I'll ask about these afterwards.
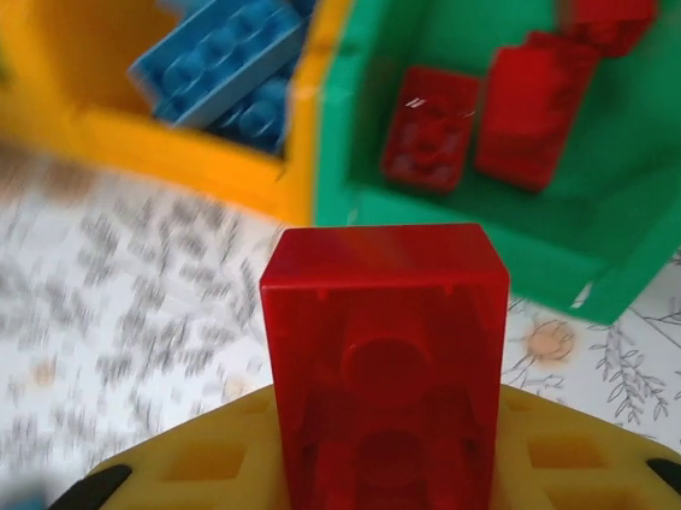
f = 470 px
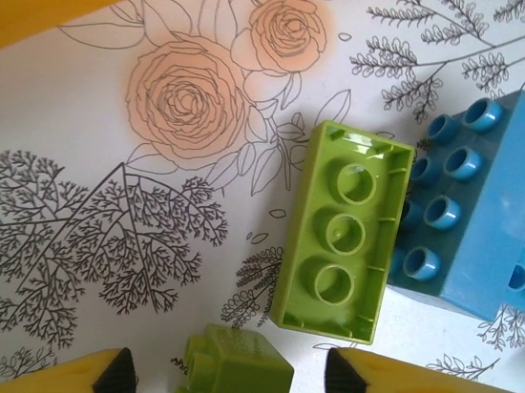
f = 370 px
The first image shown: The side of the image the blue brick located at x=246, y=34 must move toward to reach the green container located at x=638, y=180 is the right.
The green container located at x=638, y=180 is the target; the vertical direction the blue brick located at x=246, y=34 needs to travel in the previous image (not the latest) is down.
